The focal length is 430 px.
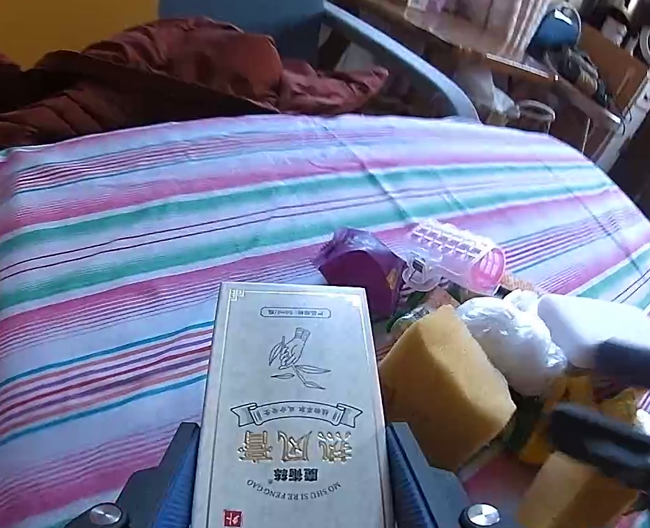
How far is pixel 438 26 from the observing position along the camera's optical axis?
0.958 meters

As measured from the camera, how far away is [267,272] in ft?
0.873

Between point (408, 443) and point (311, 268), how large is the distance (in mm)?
184

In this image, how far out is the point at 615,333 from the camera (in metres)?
0.214

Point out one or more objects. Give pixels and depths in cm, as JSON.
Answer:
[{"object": "roller", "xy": [456, 253], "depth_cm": 27.4}, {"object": "sponge", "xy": [445, 382], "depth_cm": 17.9}, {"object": "cream box", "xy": [295, 431], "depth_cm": 10.9}]

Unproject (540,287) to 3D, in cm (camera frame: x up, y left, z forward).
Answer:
(-1.5, -19.0, 34.8)

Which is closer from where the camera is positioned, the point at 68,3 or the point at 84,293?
the point at 84,293

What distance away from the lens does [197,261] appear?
25.6cm

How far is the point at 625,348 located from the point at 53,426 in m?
0.306

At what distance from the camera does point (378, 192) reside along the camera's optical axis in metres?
0.365

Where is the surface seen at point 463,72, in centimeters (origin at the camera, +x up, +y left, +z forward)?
(52.4, -37.5, 104.1)

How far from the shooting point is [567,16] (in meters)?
1.511

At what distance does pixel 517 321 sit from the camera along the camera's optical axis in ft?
0.725

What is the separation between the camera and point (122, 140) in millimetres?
324

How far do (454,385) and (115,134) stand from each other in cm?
32.6

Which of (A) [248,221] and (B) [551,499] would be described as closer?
(B) [551,499]

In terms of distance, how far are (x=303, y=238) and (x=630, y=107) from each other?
6.887ft

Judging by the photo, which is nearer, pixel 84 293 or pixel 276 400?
pixel 276 400
